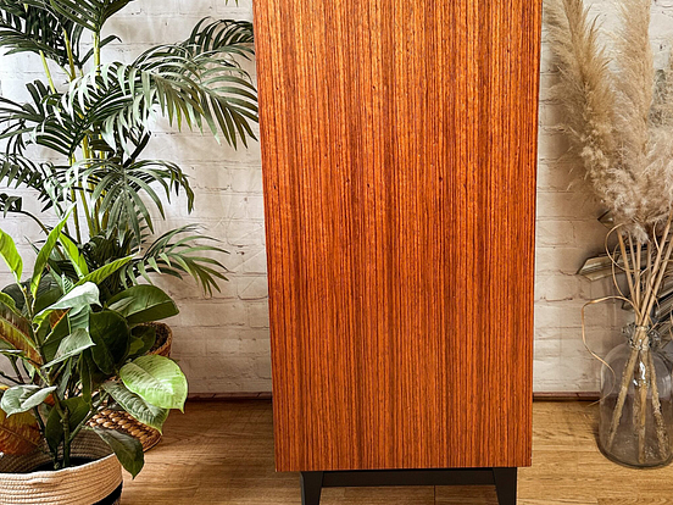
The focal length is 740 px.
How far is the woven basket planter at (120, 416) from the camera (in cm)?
198.2
